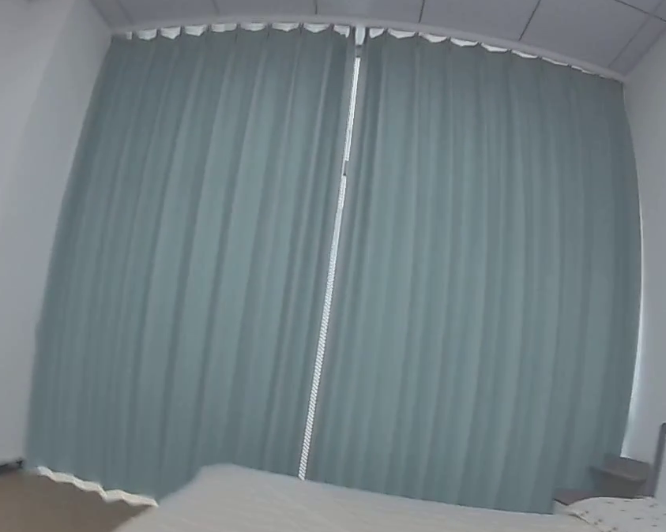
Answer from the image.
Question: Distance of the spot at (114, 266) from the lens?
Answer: 2.08 m

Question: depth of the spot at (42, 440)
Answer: 1.82 m

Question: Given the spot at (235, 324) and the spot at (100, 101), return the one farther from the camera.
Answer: the spot at (100, 101)

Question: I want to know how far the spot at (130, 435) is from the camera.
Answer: 1.84 m

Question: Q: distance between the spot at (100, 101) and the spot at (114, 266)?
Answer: 1.17 m

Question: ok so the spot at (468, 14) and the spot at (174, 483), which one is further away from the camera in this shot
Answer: the spot at (468, 14)

